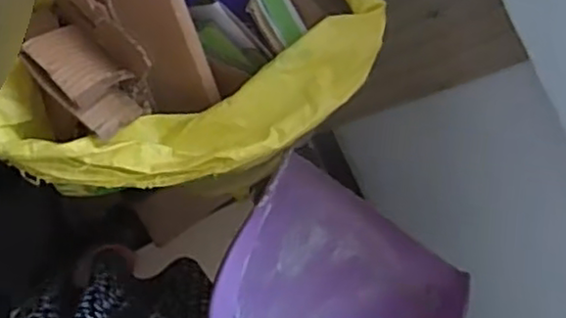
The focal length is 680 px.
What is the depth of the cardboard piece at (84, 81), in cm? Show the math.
Opposite edges: (31, 36), (131, 123)
True size ~ 11.6 cm
Size in pixels = sqrt((131 - 31)**2 + (123 - 36)**2) = 133 px
Distance from the camera = focal length * true size / size in pixels = 680 * 11.6 / 133 = 59.3 cm
